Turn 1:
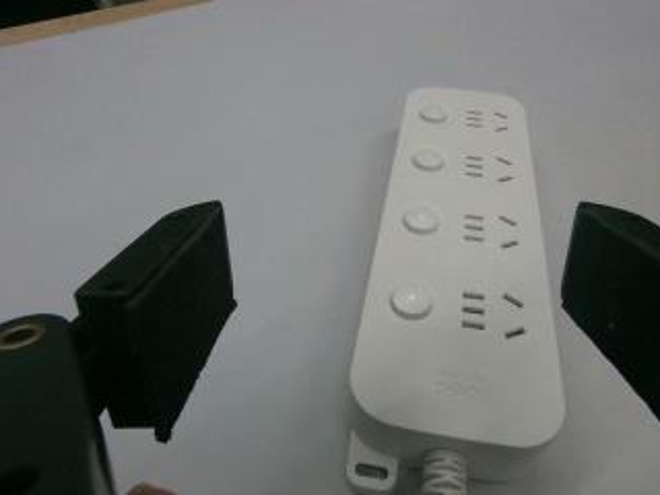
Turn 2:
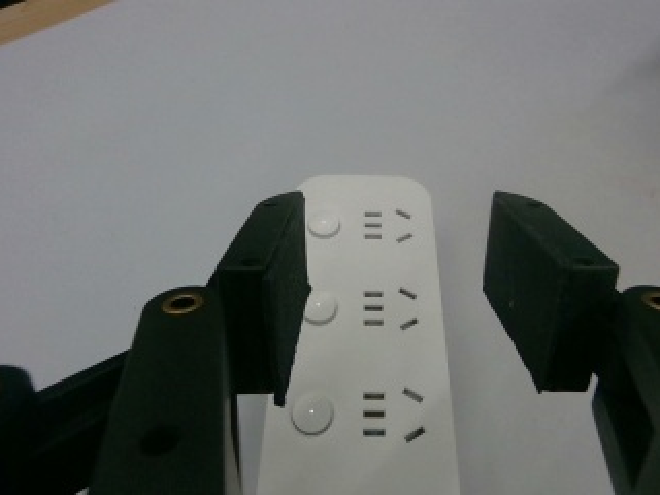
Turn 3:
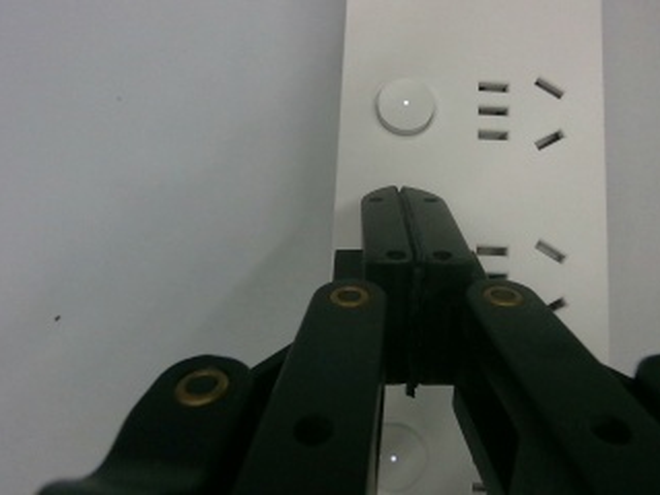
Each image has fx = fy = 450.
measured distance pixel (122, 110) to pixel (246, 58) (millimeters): 44
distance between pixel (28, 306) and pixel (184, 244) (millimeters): 51
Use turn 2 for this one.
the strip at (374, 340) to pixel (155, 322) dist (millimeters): 114
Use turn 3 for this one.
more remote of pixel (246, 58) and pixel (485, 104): pixel (246, 58)
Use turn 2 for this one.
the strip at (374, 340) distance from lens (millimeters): 175
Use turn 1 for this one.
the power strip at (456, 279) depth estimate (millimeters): 165
